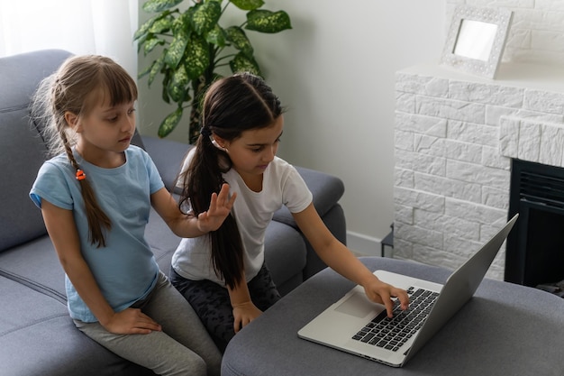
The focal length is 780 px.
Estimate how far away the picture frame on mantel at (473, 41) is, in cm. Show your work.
Opposite edges: (485, 7), (467, 73)
Physical size: about 22.1 cm
Size in pixels = sqrt((485 - 467)^2 + (73 - 7)^2) = 68 px
Depth = focal length * physical size / size in pixels = 780 * 22.1 / 68 = 253.5 cm
